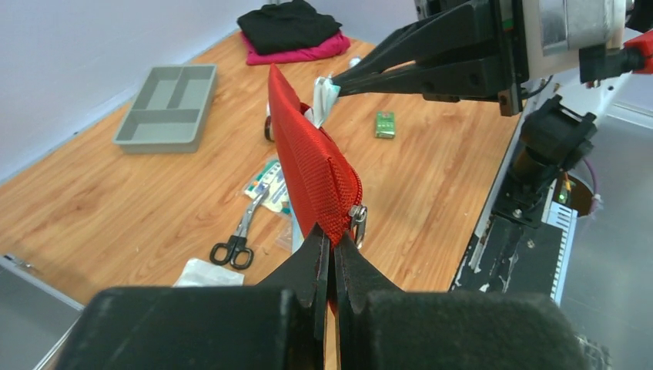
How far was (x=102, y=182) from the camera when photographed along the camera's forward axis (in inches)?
22.00

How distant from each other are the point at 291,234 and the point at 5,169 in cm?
52.4

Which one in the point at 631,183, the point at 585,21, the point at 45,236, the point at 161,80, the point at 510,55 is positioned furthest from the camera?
the point at 161,80

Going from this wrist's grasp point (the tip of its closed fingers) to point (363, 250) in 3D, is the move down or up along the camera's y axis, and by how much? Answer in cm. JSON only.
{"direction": "down", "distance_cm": 7.1}

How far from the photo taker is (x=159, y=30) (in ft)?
2.320

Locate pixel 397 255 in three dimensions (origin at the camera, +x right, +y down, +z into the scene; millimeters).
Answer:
(94, 96, 478)

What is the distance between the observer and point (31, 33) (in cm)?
53.0

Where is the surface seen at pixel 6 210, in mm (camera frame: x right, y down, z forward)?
(-520, 36, 524)

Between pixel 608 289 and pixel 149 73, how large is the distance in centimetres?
88.3

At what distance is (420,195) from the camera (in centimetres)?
54.2

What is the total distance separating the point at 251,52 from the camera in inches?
30.21

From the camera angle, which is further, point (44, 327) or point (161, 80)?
point (161, 80)

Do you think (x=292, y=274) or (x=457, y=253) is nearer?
(x=292, y=274)

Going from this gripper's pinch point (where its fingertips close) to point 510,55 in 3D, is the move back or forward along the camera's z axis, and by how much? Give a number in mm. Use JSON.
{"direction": "forward", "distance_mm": 30}

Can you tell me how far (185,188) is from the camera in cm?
54.9

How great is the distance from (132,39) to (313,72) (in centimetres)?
37.4

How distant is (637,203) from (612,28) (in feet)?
1.880

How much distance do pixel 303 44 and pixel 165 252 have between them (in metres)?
0.534

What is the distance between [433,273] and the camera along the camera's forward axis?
18.18 inches

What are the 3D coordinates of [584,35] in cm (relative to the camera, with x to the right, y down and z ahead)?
(9.9, -6.0, 12.9)

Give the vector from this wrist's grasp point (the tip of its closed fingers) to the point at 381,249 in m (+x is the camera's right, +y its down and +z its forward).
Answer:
(0.072, 0.070, 0.335)

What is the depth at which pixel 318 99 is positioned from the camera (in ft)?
0.771

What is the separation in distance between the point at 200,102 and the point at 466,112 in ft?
1.775

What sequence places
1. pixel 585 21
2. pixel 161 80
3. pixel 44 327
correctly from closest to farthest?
pixel 585 21 < pixel 44 327 < pixel 161 80

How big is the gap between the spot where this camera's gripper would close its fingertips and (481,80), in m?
0.120

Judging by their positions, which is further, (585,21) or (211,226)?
(211,226)

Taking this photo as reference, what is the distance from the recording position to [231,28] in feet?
2.868
